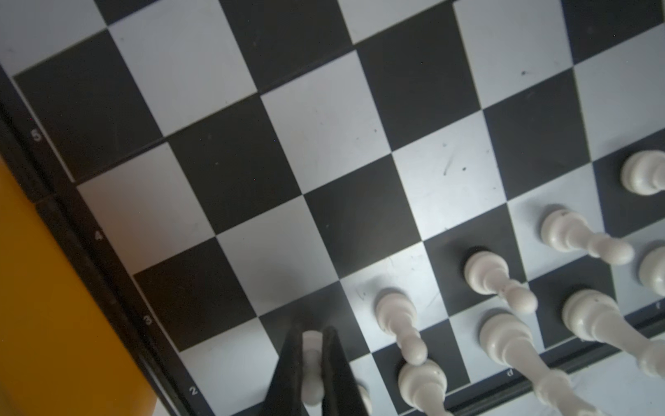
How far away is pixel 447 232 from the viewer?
114mm

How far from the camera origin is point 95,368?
0.091m

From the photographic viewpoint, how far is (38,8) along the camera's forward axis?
76 millimetres

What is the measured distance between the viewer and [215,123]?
0.092 m

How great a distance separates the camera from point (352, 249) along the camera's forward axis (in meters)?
0.110

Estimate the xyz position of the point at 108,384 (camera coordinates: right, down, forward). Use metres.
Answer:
(-0.078, 0.057, 0.095)

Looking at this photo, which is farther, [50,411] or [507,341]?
[507,341]

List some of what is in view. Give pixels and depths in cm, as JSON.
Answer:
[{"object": "yellow plastic tray", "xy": [7, 288], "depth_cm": 7.3}, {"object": "small white plastic pawn", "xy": [312, 370], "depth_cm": 8.8}]

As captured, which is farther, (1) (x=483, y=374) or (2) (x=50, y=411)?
(1) (x=483, y=374)

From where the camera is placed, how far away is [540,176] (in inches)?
4.45

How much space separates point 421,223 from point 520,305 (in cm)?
3.9

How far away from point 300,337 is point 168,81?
0.295ft

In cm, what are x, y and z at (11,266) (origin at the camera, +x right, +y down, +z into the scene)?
(-9.5, 1.6, 7.6)

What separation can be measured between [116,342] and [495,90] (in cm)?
16.7

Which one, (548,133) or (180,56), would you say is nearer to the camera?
(180,56)

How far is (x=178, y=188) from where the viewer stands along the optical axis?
0.096 m

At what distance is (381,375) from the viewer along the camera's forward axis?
127 millimetres

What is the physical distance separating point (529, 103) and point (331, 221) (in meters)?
0.083
